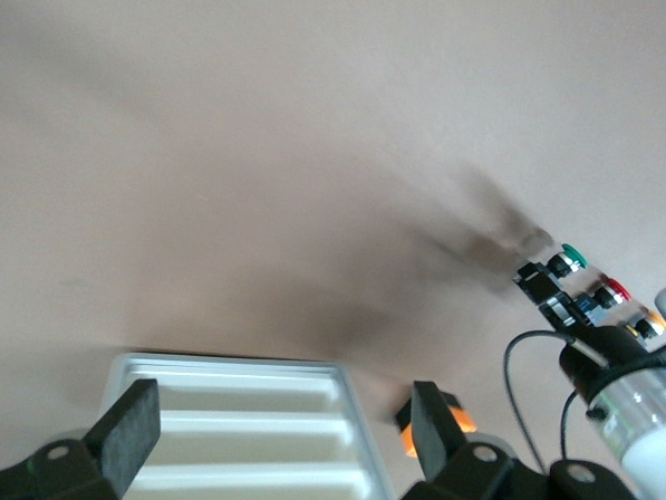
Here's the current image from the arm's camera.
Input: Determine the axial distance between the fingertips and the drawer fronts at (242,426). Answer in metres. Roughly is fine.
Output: around 0.31 metres
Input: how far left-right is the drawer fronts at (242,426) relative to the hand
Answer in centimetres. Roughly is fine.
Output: left: 7 centimetres
